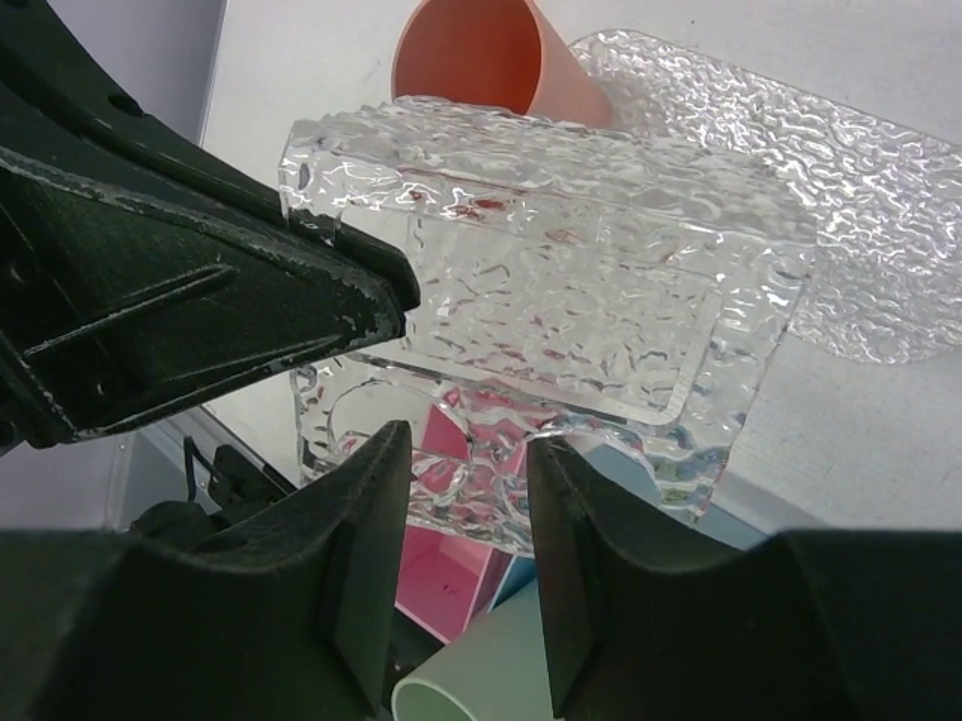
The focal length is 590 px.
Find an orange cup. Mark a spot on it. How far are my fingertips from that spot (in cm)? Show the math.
Where the fingertips would meet: pixel (466, 433), depth: about 14.9 cm
Orange cup: pixel (496, 53), depth: about 33.6 cm
Forward = object depth - fingertip depth = 33.6 - 14.9 = 18.7 cm
Right of the fingertips: about 1.4 cm
Down from the fingertips: about -19.3 cm
Straight-line distance = sqrt(forward^2 + right^2 + down^2) = sqrt(18.7^2 + 1.4^2 + (-19.3)^2) = 26.9 cm
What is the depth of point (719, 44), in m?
0.34
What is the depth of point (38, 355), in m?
0.13
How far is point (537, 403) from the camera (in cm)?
13.5
